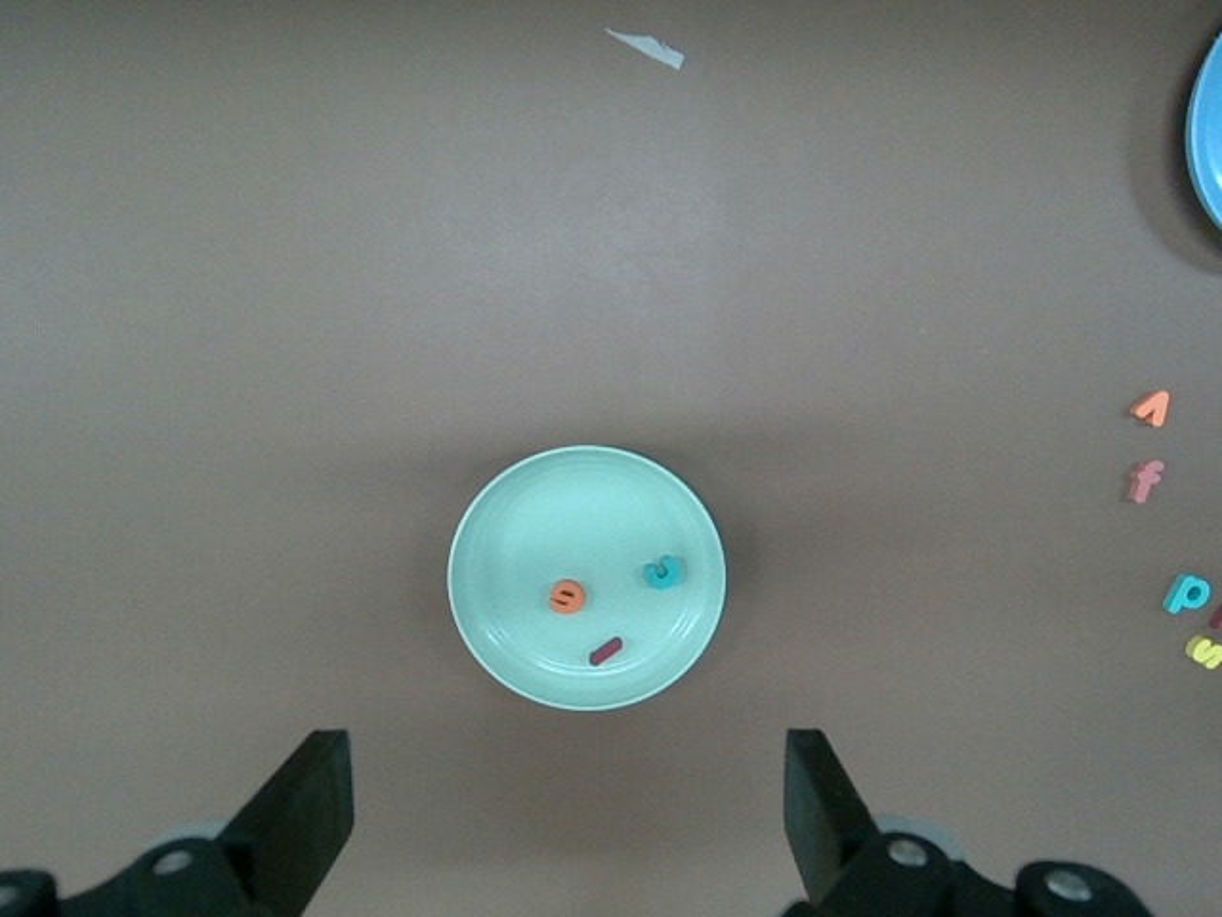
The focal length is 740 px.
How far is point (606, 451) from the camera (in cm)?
51.5
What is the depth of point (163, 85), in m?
0.483
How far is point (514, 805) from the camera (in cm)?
58.5
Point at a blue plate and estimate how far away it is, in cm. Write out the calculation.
Pixel: (587, 514)
Edges: (449, 577), (724, 577)
Size in pixels = 724 - 449 = 275 px
Actual size ~ 19.6 cm
Depth = focal length * actual size / size in pixels = 740 * 19.6 / 275 = 52.7 cm
